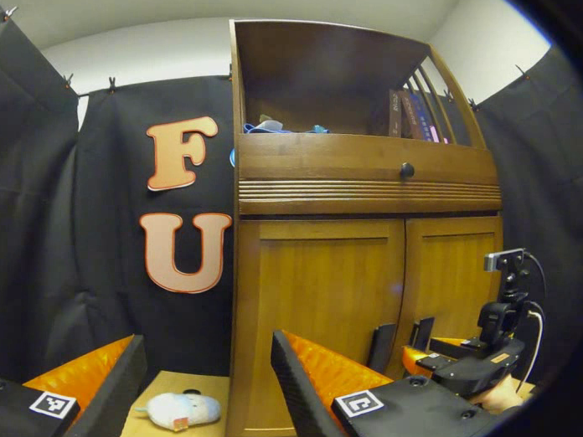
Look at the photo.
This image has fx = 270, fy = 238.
- Now find how far the small dark knob near (406, 170) is from the wooden shoe cabinet near (343, 262). Use centimetres. Round it.
- The straight-line distance between the wooden shoe cabinet near (343, 262) and the small dark knob near (406, 170) is 20 centimetres.
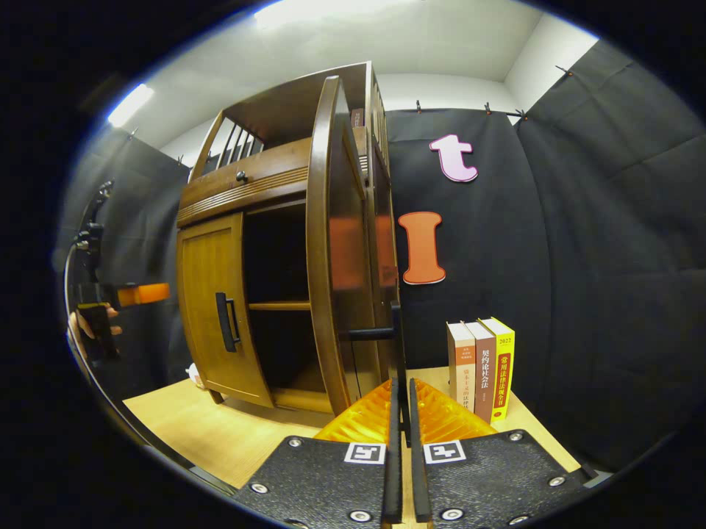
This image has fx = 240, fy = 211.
- Now find how far the point at (540, 203) is from the point at (429, 394). Use centimetres. Round it.
- The straight-line distance between the point at (429, 394) and the point at (540, 203) is 108 centimetres.
